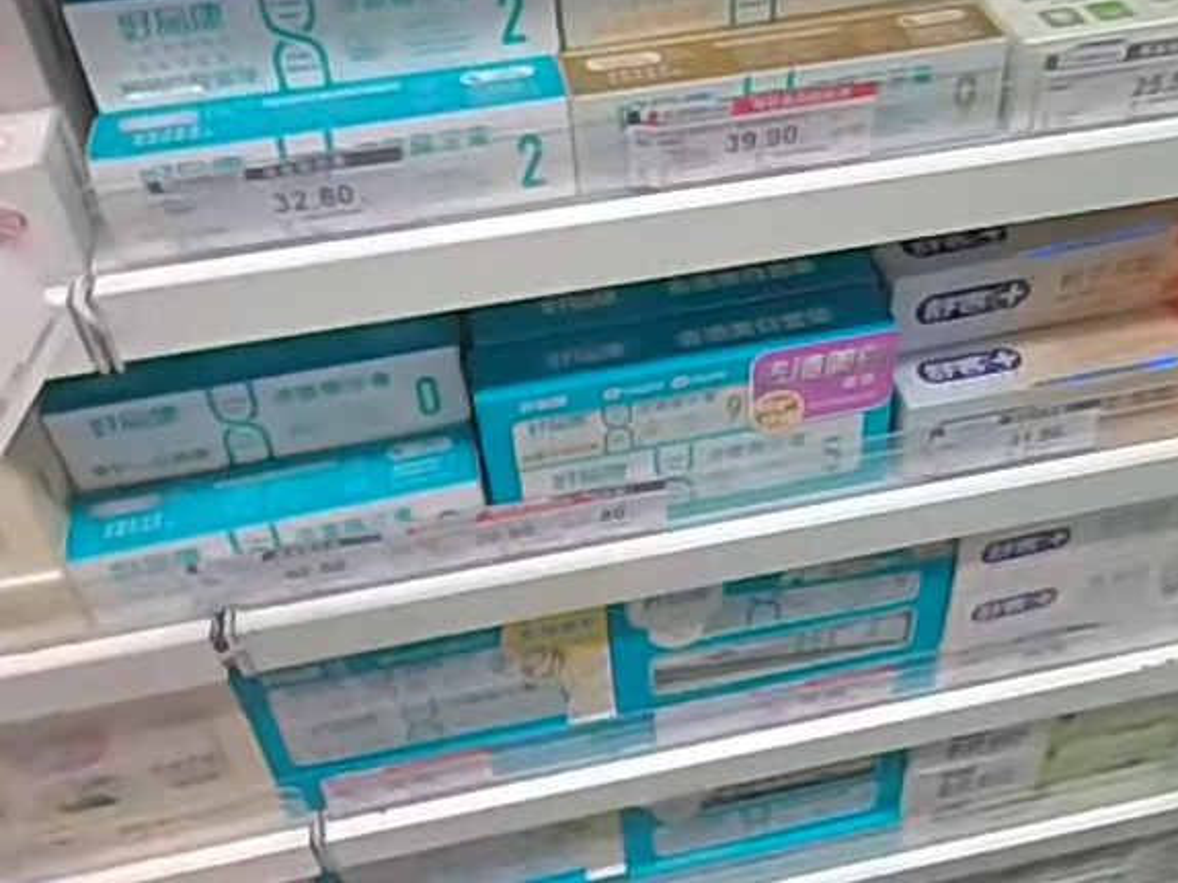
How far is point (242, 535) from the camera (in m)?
0.660
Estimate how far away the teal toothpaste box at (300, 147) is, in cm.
53.8
